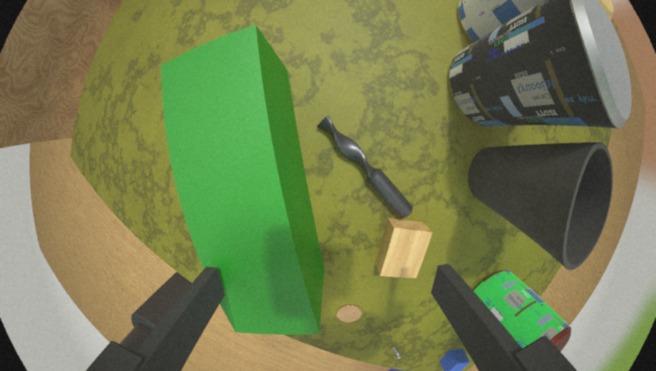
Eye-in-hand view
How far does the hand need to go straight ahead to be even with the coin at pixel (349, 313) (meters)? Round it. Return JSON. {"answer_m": 0.07}
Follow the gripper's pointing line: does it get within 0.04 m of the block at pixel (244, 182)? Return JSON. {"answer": false}
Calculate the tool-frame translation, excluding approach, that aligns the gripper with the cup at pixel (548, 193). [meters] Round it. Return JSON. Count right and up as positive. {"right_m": 0.10, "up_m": 0.05}
